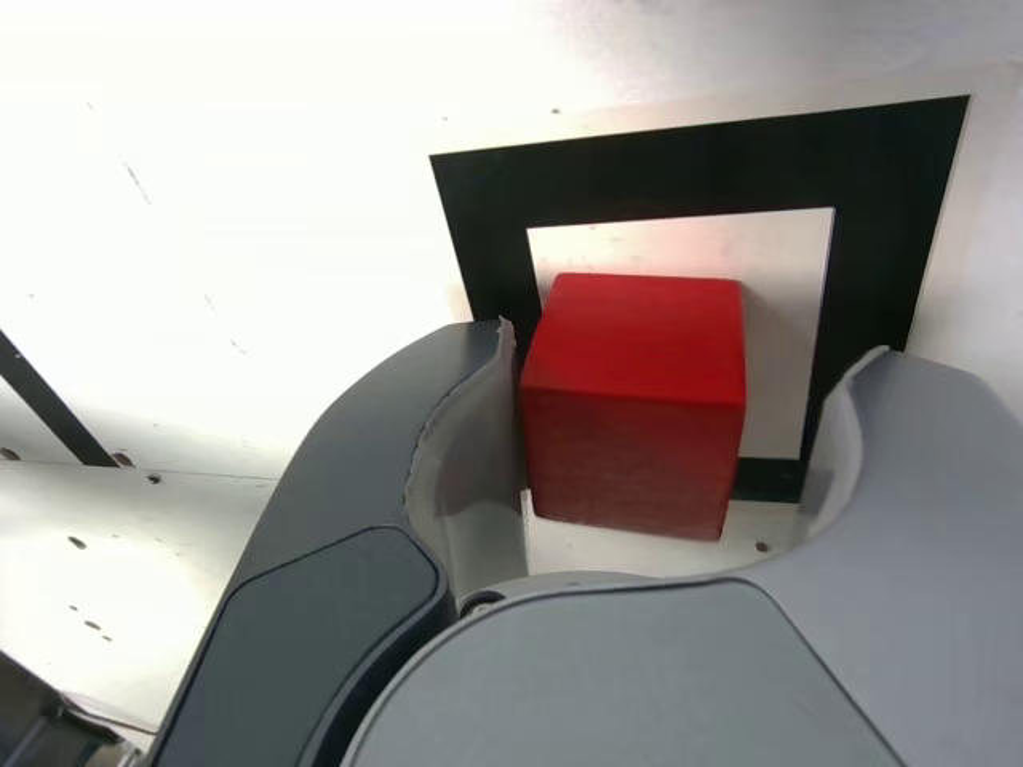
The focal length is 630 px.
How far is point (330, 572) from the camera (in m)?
0.07
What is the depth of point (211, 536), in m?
0.27
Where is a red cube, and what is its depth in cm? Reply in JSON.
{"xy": [633, 376], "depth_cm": 11.2}
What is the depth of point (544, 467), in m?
0.12
